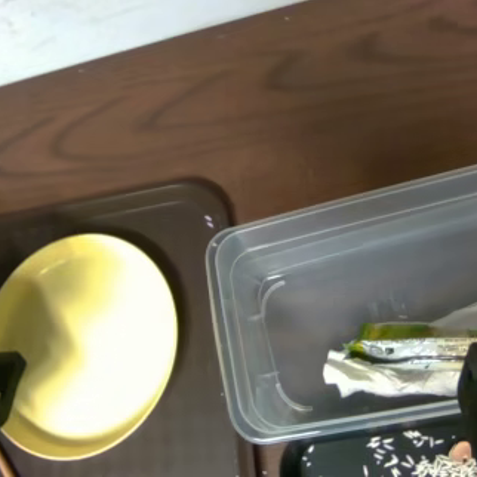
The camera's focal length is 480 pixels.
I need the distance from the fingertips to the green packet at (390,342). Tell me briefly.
Roughly 0.268 m.
